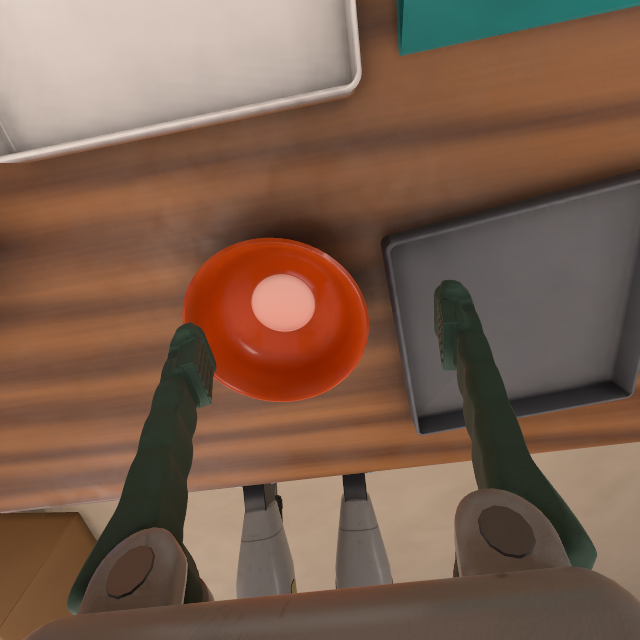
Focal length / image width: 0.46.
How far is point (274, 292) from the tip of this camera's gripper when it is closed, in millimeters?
74

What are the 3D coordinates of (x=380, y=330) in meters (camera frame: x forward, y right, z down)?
(0.261, 0.050, 0.009)

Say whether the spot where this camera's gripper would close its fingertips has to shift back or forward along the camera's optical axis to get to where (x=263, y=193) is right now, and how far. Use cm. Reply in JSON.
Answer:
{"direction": "forward", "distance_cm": 3.6}

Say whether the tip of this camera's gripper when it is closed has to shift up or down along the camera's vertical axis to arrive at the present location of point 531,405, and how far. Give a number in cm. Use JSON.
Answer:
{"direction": "down", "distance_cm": 7.2}

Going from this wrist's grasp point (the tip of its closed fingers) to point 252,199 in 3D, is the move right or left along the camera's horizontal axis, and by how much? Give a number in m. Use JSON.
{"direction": "left", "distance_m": 0.046}

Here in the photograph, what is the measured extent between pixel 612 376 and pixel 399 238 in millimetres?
239

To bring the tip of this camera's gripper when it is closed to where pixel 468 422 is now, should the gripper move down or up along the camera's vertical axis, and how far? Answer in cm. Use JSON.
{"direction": "down", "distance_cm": 3.0}

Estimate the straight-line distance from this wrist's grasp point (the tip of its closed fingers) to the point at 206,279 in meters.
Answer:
0.079

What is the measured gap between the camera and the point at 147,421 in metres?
0.112

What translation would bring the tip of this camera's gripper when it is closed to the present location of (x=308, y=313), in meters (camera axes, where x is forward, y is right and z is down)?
(0.069, -0.009, -0.009)

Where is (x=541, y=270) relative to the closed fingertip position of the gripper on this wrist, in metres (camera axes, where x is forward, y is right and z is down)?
(0.056, 0.165, -0.041)

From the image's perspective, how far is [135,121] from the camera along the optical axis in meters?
0.191

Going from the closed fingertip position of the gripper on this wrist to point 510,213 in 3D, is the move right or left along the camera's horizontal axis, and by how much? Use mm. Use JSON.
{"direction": "right", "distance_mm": 119}

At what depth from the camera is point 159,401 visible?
0.400 ft

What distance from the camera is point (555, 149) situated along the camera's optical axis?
0.658 feet

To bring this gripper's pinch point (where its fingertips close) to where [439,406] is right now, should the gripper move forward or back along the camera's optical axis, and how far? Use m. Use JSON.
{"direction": "forward", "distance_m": 0.117}

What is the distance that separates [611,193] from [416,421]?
215mm

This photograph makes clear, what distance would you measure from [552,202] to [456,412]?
188mm

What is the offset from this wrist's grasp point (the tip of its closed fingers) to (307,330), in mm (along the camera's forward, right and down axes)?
(73, -10, 5)

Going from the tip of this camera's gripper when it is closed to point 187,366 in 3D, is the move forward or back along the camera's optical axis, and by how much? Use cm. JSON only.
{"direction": "back", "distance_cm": 3.6}
